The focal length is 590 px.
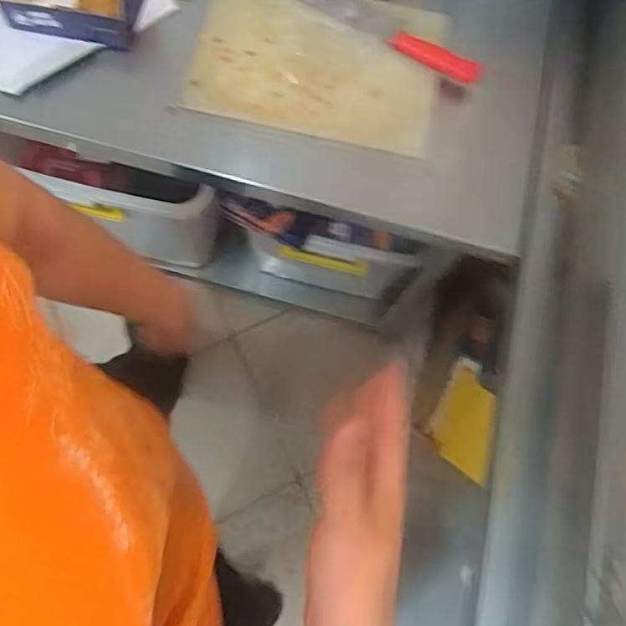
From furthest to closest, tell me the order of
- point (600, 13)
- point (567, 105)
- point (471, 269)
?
point (471, 269)
point (567, 105)
point (600, 13)

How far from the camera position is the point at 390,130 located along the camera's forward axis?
0.812 meters

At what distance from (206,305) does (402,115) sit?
952 millimetres

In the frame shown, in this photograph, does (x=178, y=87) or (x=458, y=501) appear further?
(x=458, y=501)

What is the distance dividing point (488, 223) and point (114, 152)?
1.686ft

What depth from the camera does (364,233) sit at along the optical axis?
3.588 ft

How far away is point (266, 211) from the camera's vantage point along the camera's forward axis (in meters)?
1.046

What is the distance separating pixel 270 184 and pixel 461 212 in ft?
0.845

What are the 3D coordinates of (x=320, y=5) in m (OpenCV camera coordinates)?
(0.011, -0.454, 0.850)

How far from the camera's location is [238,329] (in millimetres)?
1615

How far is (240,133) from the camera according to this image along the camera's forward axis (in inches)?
31.59

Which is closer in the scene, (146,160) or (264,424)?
(146,160)

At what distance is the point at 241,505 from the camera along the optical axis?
4.843ft

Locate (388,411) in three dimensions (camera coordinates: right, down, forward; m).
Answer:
(0.049, 0.064, 0.395)

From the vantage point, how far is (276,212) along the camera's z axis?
104.4 centimetres

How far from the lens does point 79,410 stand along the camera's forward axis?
14.94 inches

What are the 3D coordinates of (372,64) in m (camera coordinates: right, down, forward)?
(0.084, -0.353, 0.824)

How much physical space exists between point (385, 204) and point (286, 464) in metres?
0.889

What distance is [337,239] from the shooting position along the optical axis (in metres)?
1.112

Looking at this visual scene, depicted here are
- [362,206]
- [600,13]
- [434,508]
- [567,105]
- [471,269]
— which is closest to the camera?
[362,206]

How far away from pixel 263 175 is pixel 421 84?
26.5 centimetres

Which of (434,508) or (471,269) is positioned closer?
(471,269)

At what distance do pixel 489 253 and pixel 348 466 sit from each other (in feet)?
1.724
